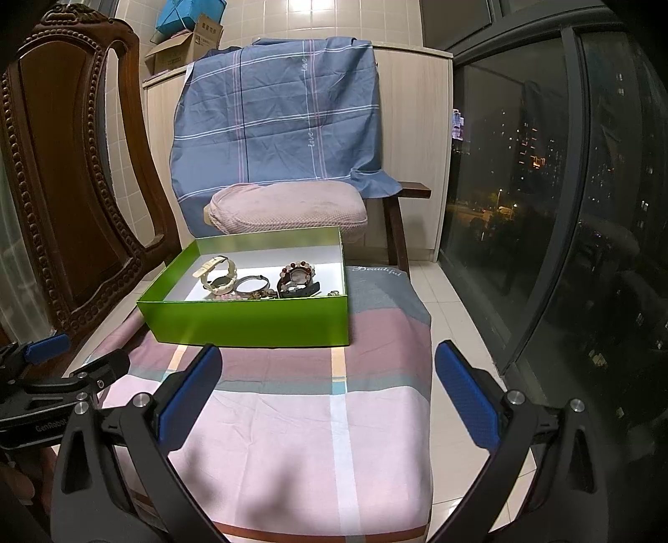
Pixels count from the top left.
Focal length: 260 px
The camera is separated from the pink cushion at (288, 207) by 53.5 cm.
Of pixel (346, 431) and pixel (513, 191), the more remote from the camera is pixel (513, 191).
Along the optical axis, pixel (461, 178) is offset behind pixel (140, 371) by 77.4 cm.
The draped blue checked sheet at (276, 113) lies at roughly 93.2 cm from the camera.
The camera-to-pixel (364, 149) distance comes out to 99.9 cm.
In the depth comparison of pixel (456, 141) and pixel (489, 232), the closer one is pixel (489, 232).
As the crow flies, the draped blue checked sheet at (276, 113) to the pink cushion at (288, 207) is 68.3 cm.
